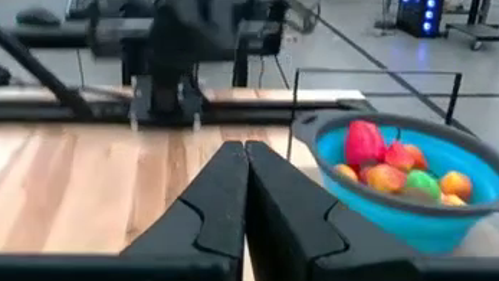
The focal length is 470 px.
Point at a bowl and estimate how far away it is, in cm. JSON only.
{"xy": [432, 226], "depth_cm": 40.9}
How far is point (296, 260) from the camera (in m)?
0.065
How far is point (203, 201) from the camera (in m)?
0.074
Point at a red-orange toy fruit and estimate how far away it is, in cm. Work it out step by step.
Location: (387, 177)
Opposite edges: (367, 178), (406, 178)
Size in pixels = 406 − 367 = 39 px
Actual size ≈ 3.7 cm
Depth = focal length × actual size / size in pixels = 470 × 3.7 / 39 = 44.6 cm
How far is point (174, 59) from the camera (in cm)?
39.7
